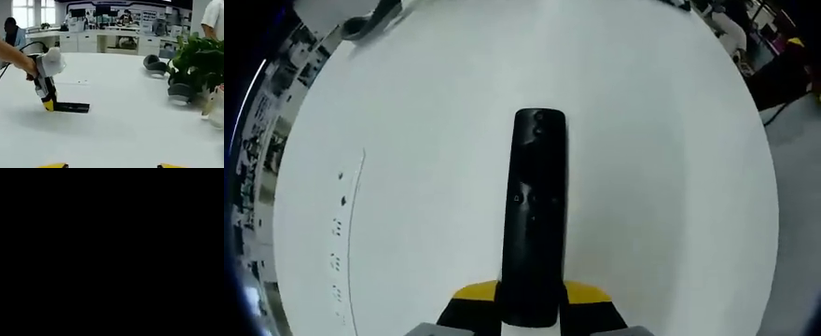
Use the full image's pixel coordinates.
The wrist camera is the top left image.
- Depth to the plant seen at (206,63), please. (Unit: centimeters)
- 46.5 centimeters
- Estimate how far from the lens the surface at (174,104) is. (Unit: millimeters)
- 515 millimeters
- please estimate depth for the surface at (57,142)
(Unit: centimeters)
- 33.7 centimeters
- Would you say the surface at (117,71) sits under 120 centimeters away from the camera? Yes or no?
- yes
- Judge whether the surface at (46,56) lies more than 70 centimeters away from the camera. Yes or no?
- no
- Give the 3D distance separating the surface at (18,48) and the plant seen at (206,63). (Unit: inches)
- 82.5 inches
